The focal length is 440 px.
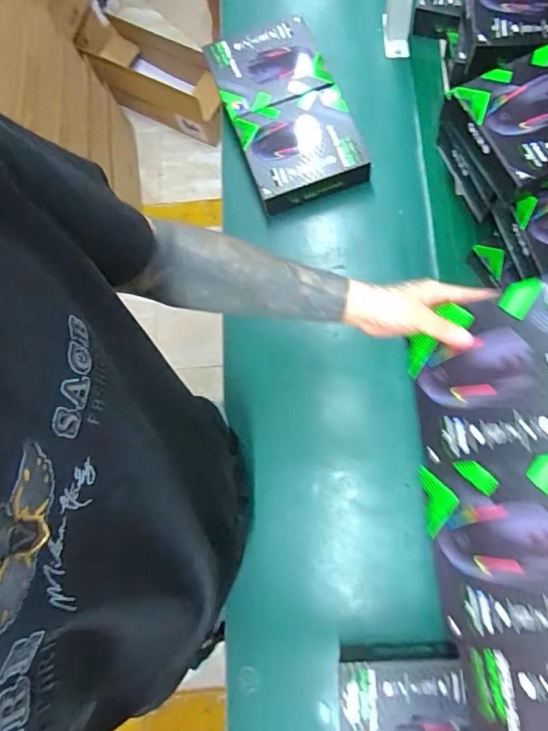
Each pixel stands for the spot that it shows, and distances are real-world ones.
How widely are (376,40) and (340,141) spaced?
0.26m

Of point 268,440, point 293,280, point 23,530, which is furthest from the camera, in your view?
point 268,440

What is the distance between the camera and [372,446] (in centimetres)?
66.5

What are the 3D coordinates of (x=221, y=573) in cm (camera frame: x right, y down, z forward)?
(-4.3, 20.3, 48.5)

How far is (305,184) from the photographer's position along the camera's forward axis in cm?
66.5

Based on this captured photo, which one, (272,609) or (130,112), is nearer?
(272,609)

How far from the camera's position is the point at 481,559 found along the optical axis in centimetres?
40.4

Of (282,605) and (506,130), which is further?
(282,605)

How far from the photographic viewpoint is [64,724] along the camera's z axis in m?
0.28

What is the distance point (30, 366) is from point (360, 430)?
50.5 cm

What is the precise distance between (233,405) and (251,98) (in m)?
0.49

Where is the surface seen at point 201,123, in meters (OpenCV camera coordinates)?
(-0.217, -0.804, 1.450)

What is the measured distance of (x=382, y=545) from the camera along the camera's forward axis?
0.62 m

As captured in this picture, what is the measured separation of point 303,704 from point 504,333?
54.2 centimetres

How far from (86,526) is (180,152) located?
1.55 m

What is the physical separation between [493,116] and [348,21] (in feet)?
1.50

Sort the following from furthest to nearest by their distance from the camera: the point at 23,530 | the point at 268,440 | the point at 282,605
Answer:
the point at 268,440 > the point at 282,605 > the point at 23,530

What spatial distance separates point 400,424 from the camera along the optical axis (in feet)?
2.16

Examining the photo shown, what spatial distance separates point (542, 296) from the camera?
36.4 cm

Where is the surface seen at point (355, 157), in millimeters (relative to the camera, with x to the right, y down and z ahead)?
(133, -329, 653)

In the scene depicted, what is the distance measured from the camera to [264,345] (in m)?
0.73

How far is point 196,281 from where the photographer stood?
0.45 m

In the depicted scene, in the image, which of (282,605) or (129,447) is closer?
(129,447)
